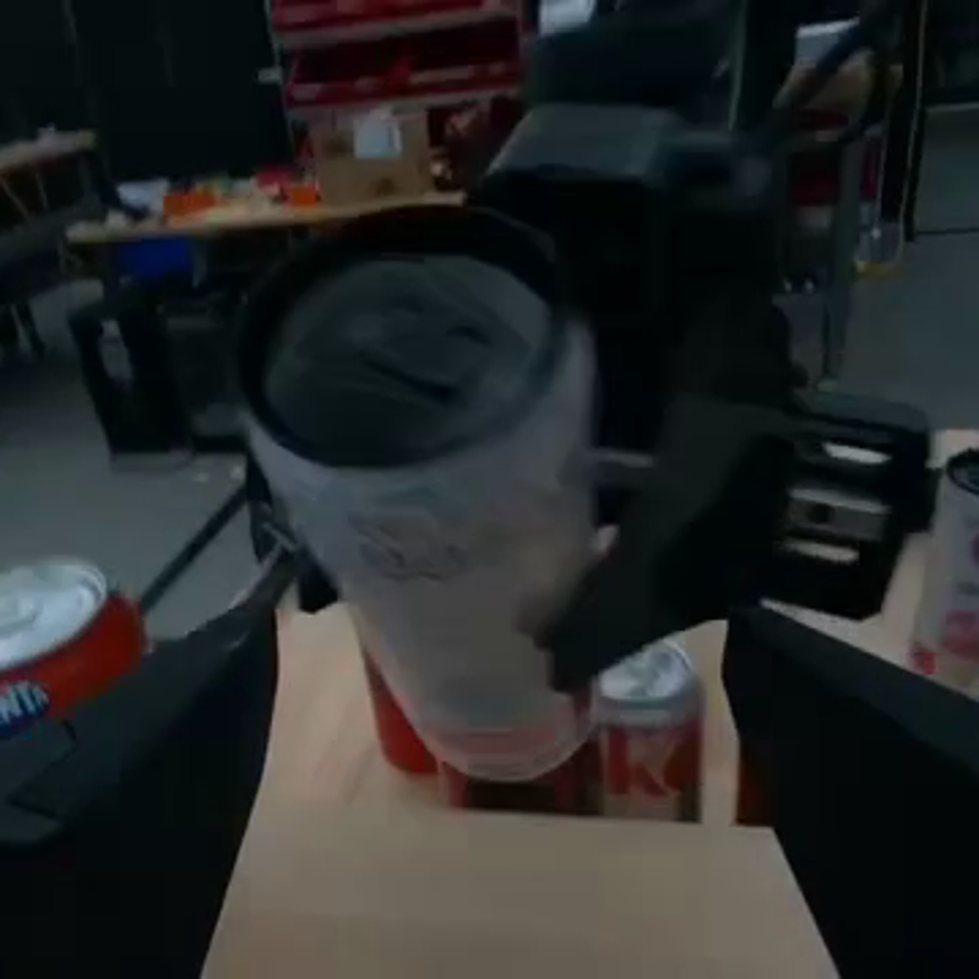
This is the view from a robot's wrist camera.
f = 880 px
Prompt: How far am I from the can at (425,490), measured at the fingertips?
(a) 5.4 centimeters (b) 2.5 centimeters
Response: a

